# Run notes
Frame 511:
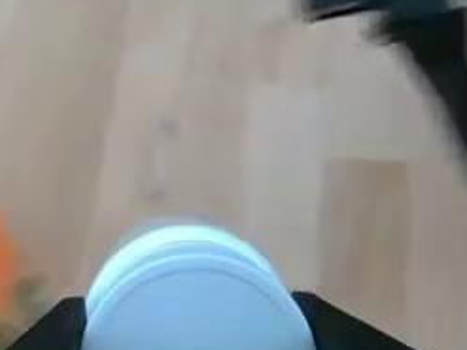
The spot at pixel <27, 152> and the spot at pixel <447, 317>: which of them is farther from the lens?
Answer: spot at pixel <27, 152>
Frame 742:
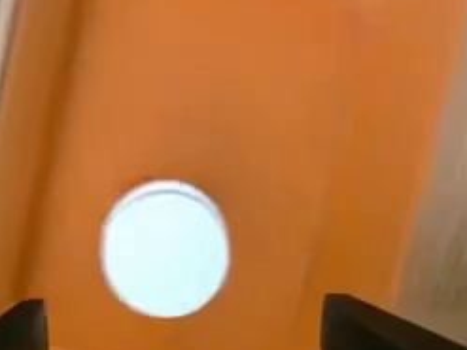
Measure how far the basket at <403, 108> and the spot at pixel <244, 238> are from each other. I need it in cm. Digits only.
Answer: 7.7
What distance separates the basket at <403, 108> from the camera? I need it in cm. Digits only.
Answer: 20.9
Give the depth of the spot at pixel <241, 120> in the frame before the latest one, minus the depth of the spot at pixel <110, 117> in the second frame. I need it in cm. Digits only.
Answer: 16.8
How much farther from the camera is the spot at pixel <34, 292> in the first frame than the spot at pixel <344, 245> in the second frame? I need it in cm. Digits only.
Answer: 11.9
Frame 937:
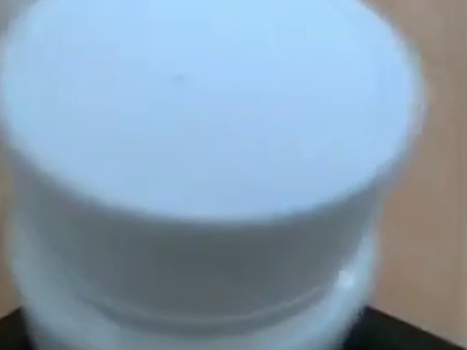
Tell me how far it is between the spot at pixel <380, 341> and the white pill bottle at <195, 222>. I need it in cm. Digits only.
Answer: 5.6
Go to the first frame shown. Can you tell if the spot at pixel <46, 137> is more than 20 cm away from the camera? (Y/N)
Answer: Y
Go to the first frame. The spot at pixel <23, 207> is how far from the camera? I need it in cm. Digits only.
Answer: 38.8
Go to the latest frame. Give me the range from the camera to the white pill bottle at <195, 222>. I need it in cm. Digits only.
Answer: 4.1
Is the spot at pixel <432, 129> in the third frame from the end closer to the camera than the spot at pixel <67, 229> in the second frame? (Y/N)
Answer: N
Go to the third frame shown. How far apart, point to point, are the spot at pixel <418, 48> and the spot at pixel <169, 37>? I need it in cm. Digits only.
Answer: 14.0
